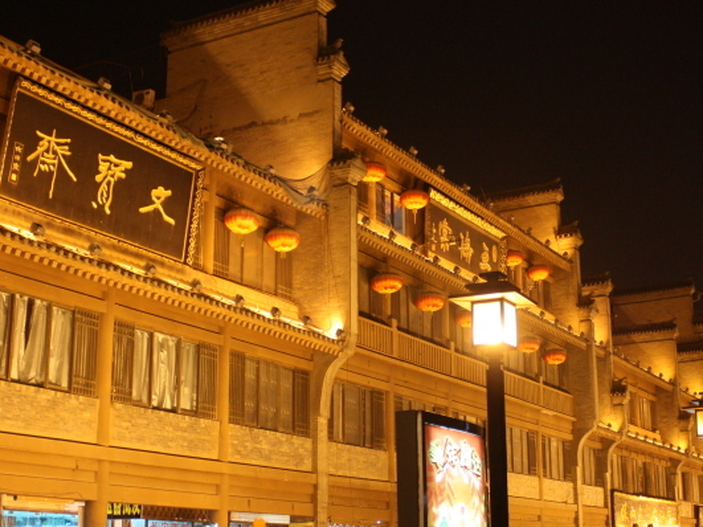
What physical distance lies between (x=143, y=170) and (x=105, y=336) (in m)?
3.56

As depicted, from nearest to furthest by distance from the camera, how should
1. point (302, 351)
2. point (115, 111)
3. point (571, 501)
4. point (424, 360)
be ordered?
point (115, 111)
point (302, 351)
point (424, 360)
point (571, 501)

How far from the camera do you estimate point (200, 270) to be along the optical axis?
23.7 meters

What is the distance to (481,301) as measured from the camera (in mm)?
10654

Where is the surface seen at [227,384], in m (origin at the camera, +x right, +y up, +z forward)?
(-2.69, -2.63, 23.32)

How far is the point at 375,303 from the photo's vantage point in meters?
30.1

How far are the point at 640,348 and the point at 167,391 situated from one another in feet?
125

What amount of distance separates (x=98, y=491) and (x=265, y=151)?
465 inches

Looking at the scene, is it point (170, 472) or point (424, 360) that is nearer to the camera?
point (170, 472)

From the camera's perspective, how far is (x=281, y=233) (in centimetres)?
2518

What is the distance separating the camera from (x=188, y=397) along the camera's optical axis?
880 inches

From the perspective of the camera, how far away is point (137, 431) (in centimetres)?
2083

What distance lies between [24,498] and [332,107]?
1341 cm

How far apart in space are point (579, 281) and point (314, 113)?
18499 millimetres

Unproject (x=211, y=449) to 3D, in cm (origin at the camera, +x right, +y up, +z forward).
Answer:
(-296, -392, 2269)

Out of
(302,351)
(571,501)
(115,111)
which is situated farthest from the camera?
(571,501)

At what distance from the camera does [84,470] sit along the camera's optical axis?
19.7 m

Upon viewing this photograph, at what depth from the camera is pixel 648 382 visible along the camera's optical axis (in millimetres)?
50853

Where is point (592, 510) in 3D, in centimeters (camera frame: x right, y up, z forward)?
(940, -963, 4149)

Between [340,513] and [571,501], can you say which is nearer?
[340,513]

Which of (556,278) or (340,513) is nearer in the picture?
(340,513)

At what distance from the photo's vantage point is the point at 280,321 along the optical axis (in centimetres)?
2413

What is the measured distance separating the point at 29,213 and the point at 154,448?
5.21 m
